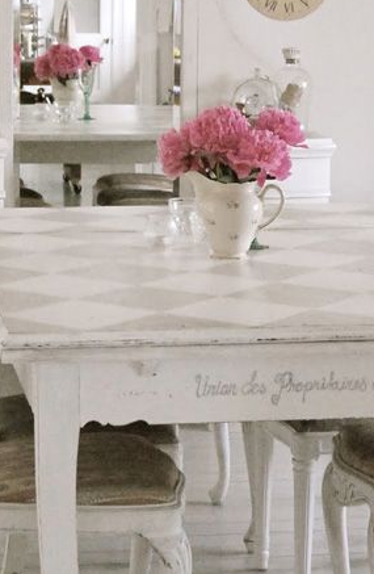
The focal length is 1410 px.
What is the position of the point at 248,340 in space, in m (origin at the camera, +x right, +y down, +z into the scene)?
(0.10, 0.08, 2.23)

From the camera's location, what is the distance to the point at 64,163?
4.77 metres

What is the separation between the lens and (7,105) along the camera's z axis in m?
4.71

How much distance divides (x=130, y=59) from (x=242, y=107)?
1.39ft

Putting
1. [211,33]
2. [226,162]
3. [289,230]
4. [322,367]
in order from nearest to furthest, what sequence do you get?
[322,367], [226,162], [289,230], [211,33]

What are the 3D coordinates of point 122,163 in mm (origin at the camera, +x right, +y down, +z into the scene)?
(-218, -417, 4778)

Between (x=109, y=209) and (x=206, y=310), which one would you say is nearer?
(x=206, y=310)

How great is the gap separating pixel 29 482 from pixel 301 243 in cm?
95

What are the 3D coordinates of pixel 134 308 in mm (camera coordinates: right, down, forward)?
(-88, 35, 2401)

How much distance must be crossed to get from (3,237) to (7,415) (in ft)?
1.51

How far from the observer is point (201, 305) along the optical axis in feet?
7.98

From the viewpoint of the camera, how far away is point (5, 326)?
7.37ft

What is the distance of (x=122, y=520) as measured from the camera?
241 centimetres

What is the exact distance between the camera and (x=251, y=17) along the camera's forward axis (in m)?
4.78

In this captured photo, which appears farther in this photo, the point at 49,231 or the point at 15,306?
the point at 49,231

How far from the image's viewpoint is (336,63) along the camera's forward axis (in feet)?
15.9

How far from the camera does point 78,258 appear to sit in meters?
2.92

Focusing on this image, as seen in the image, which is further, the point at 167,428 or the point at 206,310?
the point at 167,428

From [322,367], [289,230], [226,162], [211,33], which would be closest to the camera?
[322,367]

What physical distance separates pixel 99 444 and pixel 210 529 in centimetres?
105

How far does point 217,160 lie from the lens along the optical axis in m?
2.78

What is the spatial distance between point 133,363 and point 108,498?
1.00 ft

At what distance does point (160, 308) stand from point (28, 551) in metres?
1.24
